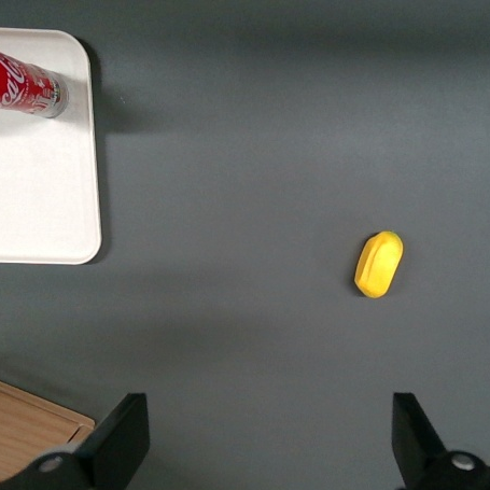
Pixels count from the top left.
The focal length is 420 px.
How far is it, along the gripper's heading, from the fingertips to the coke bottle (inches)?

About 9 inches

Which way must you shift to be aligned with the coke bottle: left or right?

Left

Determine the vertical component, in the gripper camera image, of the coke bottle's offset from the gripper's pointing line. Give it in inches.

7 inches up

